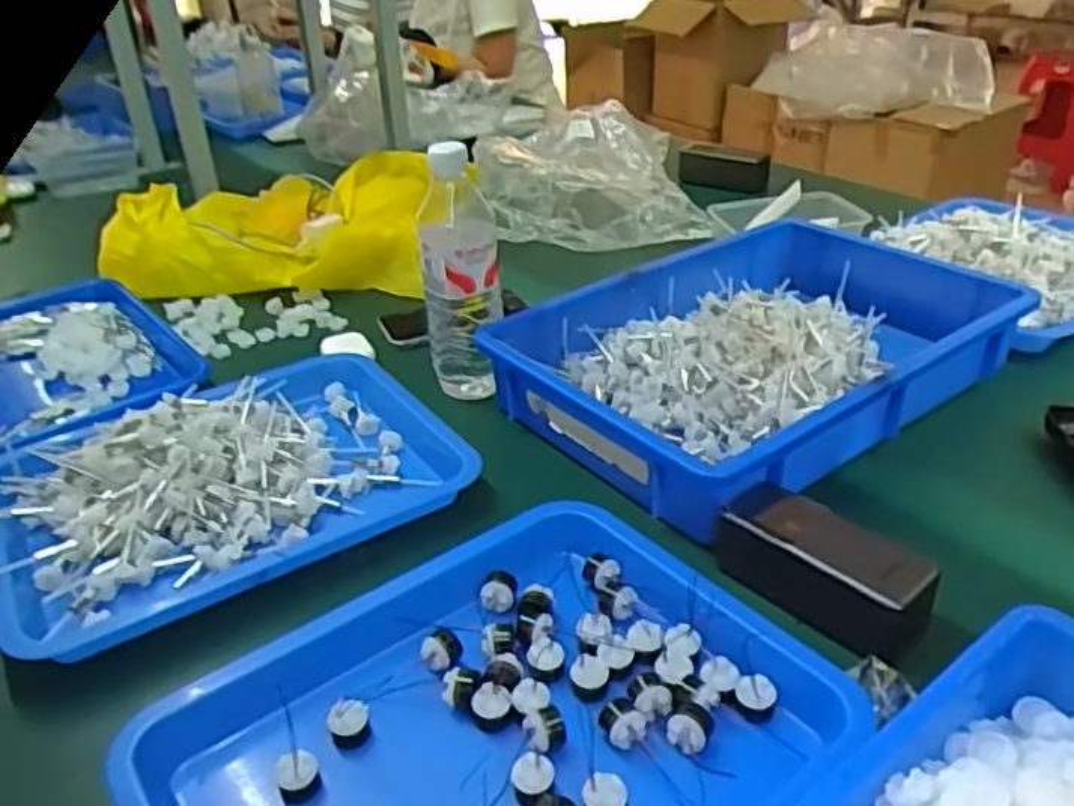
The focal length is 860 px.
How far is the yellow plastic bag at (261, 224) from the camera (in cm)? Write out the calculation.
Edge pixels: (104, 224), (416, 224)
Physical size: about 41.9 cm
Size in the image = 416 - 104 = 312 px
Distance = focal length * physical size / size in the image = 860 * 41.9 / 312 = 115.5 cm
